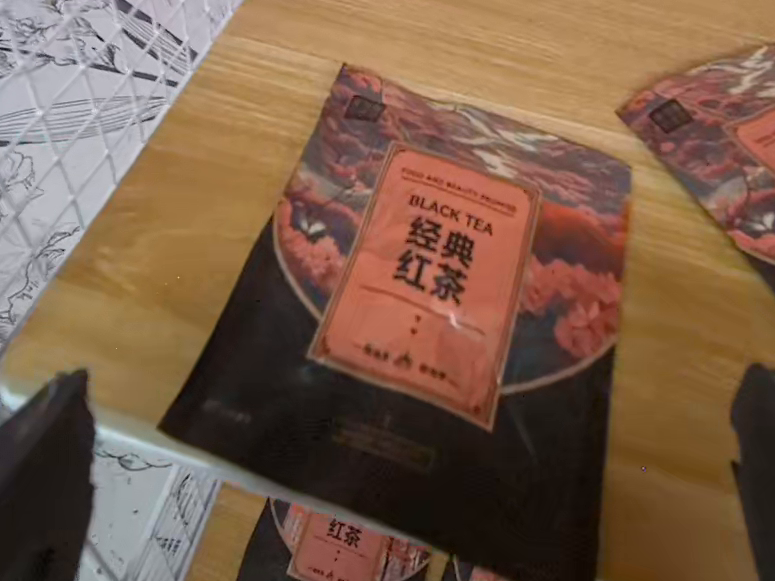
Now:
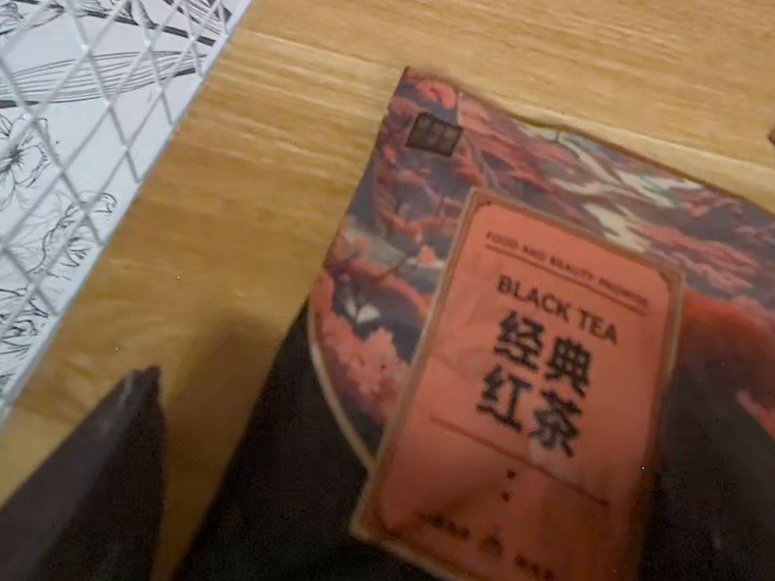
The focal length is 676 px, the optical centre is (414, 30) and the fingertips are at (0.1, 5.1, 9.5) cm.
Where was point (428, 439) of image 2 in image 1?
[360, 299]
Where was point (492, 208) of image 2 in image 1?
[406, 153]
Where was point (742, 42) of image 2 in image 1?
[604, 48]
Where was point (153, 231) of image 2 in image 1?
[156, 169]
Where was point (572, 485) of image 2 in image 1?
[459, 321]
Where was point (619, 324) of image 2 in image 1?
[494, 222]
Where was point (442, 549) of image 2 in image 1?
[370, 365]
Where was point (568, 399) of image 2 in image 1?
[457, 269]
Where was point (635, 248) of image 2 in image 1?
[507, 176]
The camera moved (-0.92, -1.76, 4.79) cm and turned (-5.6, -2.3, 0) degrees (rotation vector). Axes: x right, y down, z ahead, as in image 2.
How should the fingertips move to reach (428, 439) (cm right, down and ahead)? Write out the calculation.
In image 1: (360, 299)
Lens distortion: small
Corrected for the turn = (360, 299) rotated by (5.6, 2.3, 0) degrees = (389, 225)
Shift in y = 225 - 439 = -214 px
Pixels from centre = 225 - 30 = 195 px
Depth = (focal length * move down - pixels from centre * move ahead) / shift = (676 * (-1.76) - 195 * 4.79) / (-214) = (-1189.76 - 934.05) / (-214) = -2123.81 / (-214) = 9.9 cm
Right of the camera: about 0.2 cm
Down from the camera: about 5.6 cm
Offset = (right, down, depth) - fingertips = (0.2, 5.6, 9.9) - (0.1, 5.1, 9.5) = (0.1, 0.5, 0.4) cm
If I closed now, would that point be between the fingertips? yes
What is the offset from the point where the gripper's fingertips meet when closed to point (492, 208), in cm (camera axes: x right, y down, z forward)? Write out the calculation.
In image 1: (406, 153)
Lens distortion: small
Corrected for the turn = (406, 153) rotated by (5.6, 2.3, 0) degrees = (433, 86)
Shift in y = 86 - 208 = -122 px
Pixels from centre = 86 - 30 = 56 px
Depth = (focal length * move down - pixels from centre * move ahead) / shift = (676 * (-1.76) - 56 * 4.79) / (-122) = (-1189.76 - 268.24) / (-122) = -1458 / (-122) = 12.0 cm
Right of the camera: about 1.4 cm
Down from the camera: about 2.9 cm
Offset = (right, down, depth) - fingertips = (1.4, 2.9, 12.0) - (0.1, 5.1, 9.5) = (1.3, -2.2, 2.5) cm
If I closed now, would that point be between the fingertips? no
